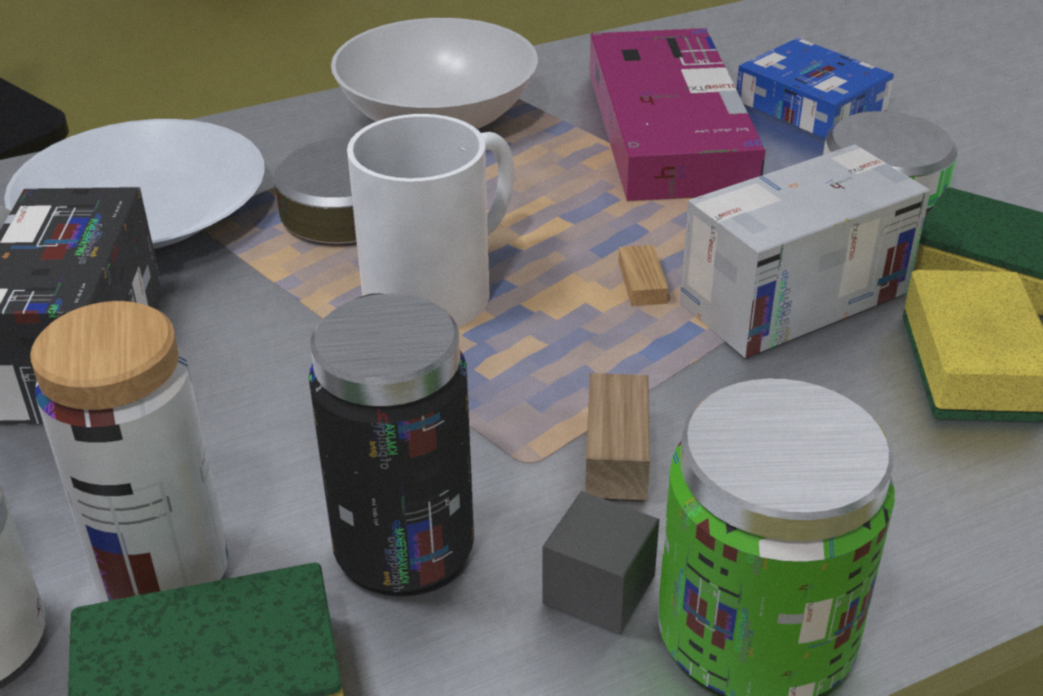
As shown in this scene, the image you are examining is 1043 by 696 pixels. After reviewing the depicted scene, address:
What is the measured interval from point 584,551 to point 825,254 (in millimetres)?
249

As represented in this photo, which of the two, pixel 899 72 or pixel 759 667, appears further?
pixel 899 72

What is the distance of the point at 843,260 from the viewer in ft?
2.34

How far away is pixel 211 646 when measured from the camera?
51.3 cm

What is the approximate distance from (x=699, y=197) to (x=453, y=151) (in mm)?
144

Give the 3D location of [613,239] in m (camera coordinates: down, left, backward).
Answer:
(-0.069, -0.058, -0.812)

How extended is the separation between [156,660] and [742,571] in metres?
0.23

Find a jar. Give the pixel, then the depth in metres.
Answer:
(773, 537), 0.472 metres

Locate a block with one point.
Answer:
[643, 275]

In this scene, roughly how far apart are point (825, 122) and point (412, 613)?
51.1 cm

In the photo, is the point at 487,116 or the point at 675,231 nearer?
the point at 675,231

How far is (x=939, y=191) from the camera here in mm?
830

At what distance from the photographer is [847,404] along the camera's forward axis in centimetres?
51.2

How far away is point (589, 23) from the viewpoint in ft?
9.42

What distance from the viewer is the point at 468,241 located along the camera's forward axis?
71.1 cm

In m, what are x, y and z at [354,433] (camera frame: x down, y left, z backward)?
(0.035, 0.068, -0.519)

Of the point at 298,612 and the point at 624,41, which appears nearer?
the point at 298,612

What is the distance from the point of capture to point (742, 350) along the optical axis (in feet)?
2.34

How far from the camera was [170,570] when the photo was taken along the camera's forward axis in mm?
551
